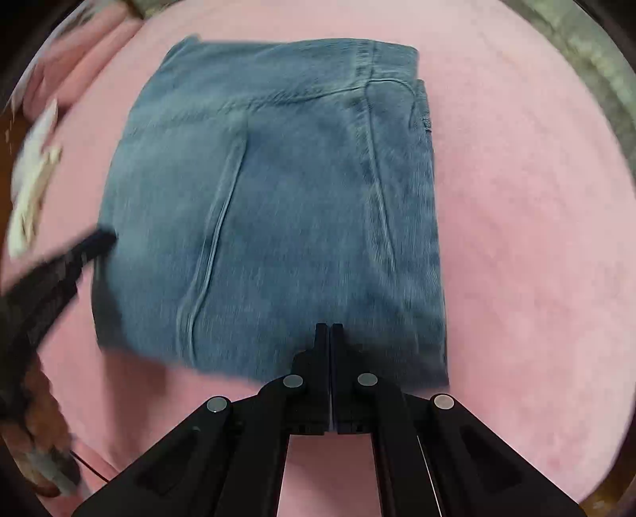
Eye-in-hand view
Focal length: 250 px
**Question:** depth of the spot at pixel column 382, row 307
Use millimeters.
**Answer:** about 125 mm

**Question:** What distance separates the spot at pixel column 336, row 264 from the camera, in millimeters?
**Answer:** about 131 mm

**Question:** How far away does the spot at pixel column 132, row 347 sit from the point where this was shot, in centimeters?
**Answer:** about 13.2 cm

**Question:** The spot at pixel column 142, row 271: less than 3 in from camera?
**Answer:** no

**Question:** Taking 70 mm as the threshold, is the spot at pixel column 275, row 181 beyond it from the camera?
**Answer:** yes

